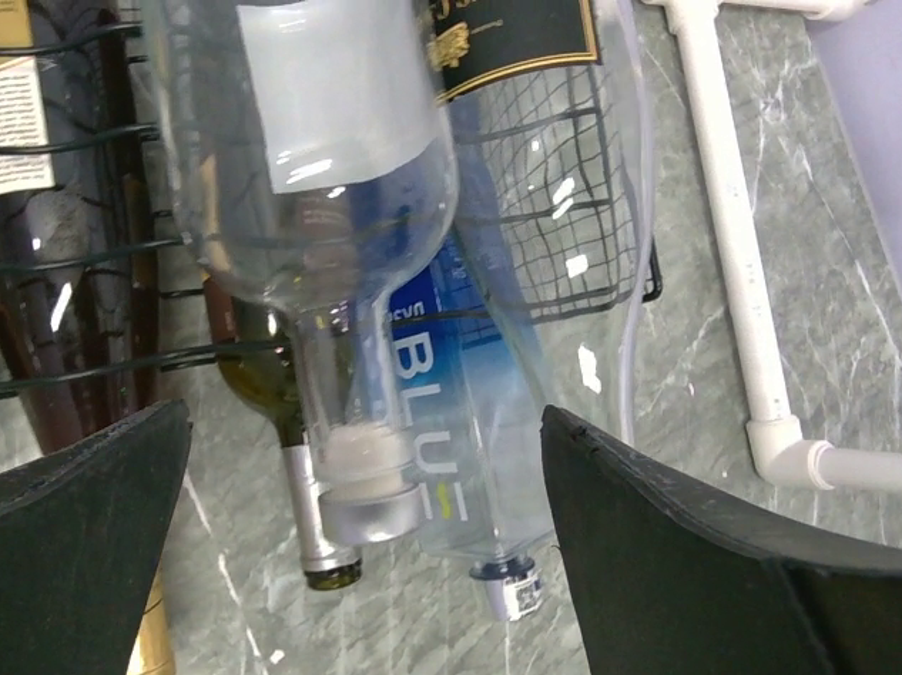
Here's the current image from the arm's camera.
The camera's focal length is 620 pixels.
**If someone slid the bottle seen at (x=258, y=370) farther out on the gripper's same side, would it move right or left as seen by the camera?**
left

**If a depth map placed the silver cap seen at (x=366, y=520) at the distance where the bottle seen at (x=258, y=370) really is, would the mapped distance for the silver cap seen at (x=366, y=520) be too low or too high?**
too high

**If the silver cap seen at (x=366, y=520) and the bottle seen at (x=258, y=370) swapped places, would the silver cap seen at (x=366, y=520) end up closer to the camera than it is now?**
no

